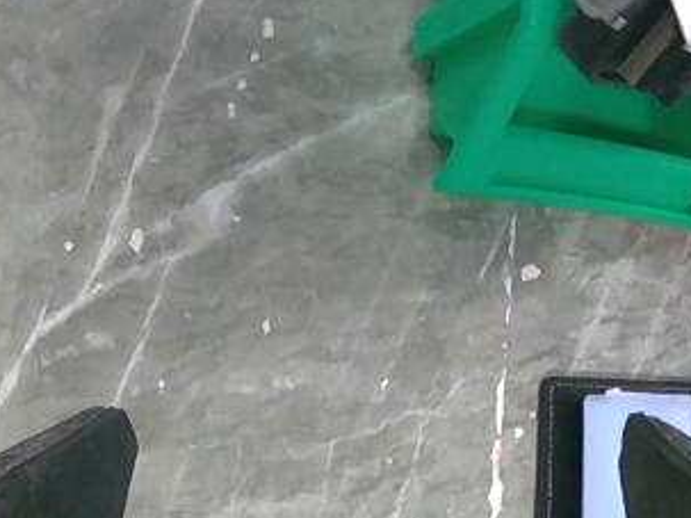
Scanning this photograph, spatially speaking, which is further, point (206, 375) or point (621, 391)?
point (621, 391)

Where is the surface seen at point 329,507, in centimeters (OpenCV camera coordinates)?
(-0.5, 8.4, 29.8)

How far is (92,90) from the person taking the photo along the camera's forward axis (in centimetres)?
27.9

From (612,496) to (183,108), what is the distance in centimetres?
21.1

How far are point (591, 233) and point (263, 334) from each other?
0.14m

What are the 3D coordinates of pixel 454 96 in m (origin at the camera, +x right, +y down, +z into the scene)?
(0.037, -0.053, 0.299)

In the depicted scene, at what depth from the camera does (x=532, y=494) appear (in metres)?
0.33

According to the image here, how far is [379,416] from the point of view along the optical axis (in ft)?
1.01

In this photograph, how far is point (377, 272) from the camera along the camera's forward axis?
31.1cm

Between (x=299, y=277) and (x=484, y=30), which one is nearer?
(x=484, y=30)

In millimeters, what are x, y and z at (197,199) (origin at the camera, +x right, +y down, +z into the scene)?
(-46, -18, 289)

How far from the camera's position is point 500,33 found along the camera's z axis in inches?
10.62

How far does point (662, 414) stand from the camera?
34.7 centimetres

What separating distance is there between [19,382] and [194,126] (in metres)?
0.10

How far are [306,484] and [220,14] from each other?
0.16m

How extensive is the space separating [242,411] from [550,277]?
0.426ft

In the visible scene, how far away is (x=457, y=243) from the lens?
32.5 centimetres

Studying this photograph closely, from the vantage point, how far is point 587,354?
0.34 meters

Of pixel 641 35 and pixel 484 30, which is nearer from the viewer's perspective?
pixel 641 35

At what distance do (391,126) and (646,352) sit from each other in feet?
0.46

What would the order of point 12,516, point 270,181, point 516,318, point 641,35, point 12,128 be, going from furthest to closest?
point 516,318, point 270,181, point 12,128, point 641,35, point 12,516

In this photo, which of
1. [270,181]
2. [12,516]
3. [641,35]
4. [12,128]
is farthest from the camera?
[270,181]

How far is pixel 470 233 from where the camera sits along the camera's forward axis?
1.074ft
